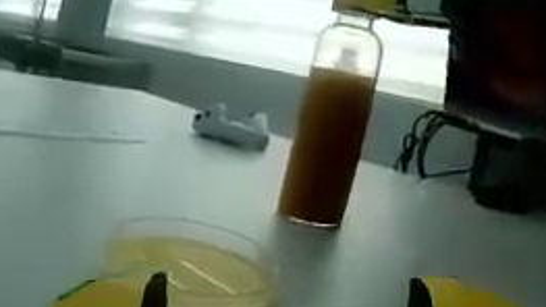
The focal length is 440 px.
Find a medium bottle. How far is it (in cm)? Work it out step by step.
Location: (347, 59)
Edges: (299, 111), (366, 127)
Span in the image = √((366 − 299)² + (127 − 111)²) = 69 px
Physical span ≈ 6.6 cm
Depth = focal length × physical span ÷ span in the image = 440 × 6.6 ÷ 69 = 42.1 cm
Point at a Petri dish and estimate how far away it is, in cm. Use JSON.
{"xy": [216, 270], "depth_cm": 25.6}
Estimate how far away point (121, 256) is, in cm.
24.6
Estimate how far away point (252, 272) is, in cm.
26.5
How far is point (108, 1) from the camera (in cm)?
244.7
